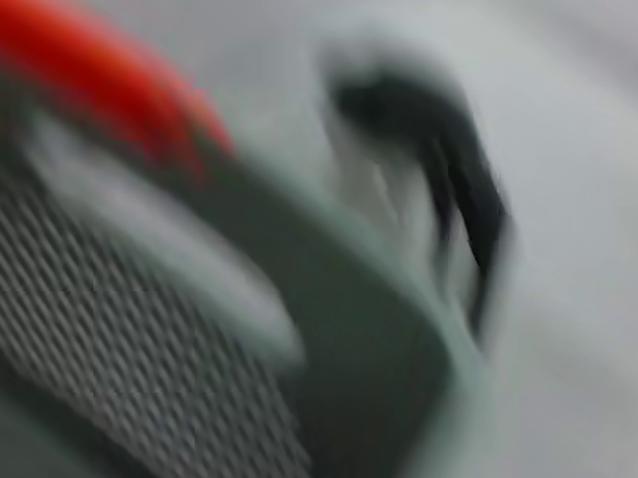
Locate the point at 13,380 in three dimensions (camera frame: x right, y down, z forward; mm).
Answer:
(-135, 63, 423)

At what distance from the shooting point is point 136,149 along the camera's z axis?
0.326 m

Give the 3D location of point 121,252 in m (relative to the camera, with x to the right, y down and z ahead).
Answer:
(-0.073, 0.005, 0.355)

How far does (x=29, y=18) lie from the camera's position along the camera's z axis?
31.6 cm

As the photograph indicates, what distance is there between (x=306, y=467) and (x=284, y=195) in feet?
0.363

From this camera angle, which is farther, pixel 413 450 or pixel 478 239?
pixel 478 239

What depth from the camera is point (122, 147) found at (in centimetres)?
32.8

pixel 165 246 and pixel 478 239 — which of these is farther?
pixel 478 239

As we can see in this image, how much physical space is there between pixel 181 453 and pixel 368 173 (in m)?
0.183

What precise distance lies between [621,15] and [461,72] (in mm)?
163

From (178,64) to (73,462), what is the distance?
27.4 centimetres

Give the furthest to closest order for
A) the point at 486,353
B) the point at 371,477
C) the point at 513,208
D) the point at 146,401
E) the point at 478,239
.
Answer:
the point at 513,208
the point at 486,353
the point at 478,239
the point at 146,401
the point at 371,477

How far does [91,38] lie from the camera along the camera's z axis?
31.4cm

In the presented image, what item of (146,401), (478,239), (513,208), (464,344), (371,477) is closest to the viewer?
(464,344)

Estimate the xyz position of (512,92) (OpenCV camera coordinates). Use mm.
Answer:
(150, -114, 764)

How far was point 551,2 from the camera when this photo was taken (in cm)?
84.6

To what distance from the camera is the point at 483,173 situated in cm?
48.0

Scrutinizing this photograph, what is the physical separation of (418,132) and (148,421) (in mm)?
194

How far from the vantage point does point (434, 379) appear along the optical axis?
27.9cm

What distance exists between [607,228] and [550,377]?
16.0 centimetres

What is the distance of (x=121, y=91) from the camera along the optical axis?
316 mm

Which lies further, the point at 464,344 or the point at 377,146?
the point at 377,146

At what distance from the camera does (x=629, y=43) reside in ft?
2.731
